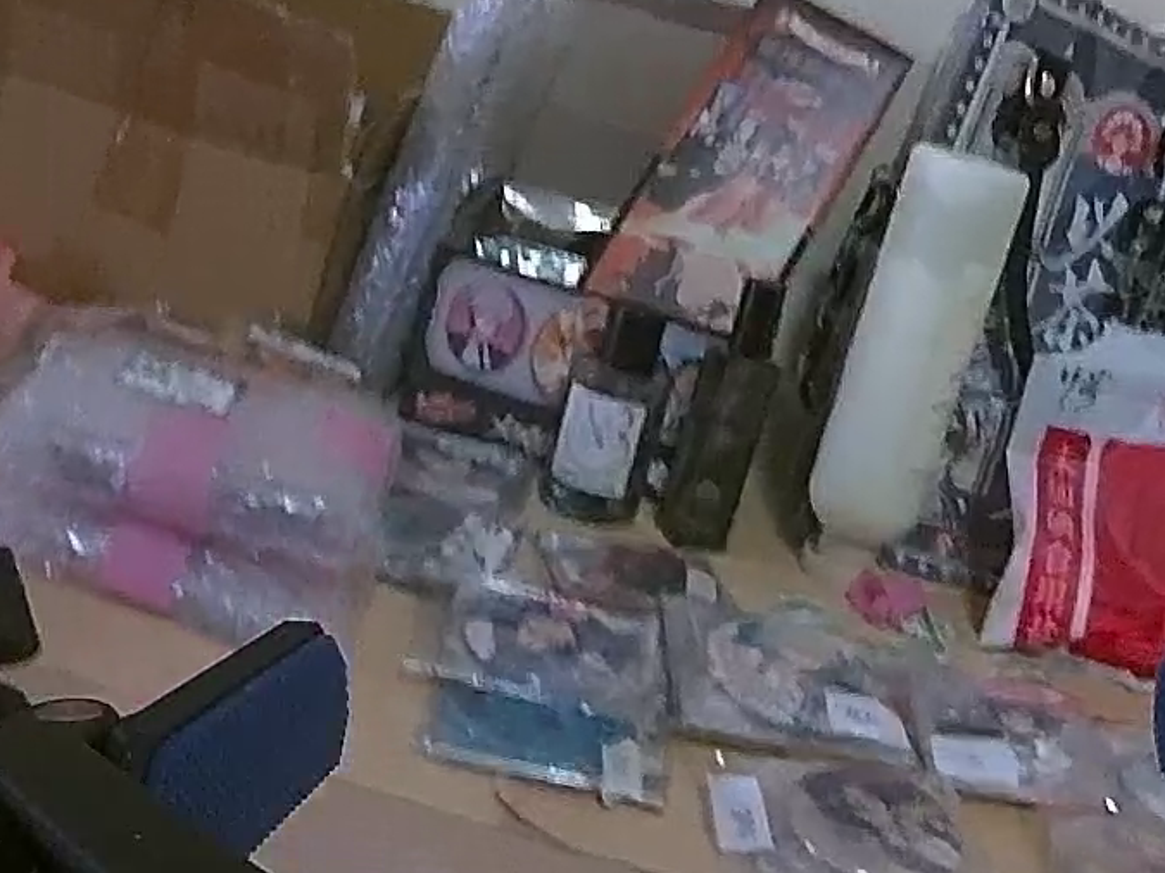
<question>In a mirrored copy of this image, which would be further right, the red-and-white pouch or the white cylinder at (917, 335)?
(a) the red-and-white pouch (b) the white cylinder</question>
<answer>(b) the white cylinder</answer>
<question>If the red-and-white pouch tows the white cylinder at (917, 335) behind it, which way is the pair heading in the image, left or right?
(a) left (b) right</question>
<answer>(b) right</answer>
